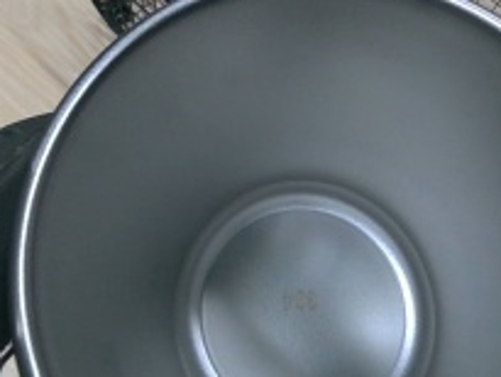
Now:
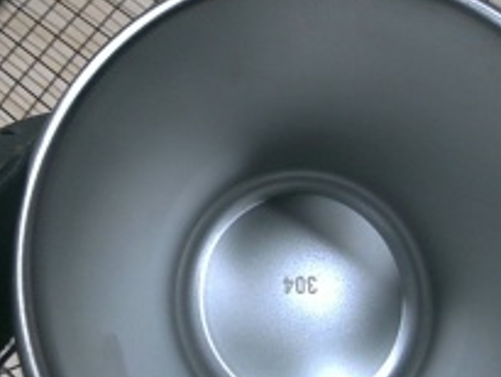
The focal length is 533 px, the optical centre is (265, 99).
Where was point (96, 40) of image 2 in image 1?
out of view
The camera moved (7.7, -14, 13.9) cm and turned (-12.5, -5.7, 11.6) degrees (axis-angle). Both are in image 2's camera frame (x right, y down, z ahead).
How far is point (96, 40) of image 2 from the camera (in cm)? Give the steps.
Same point in image 1: out of view, so can't triangulate
Depth by eye ≈ 23.7 cm
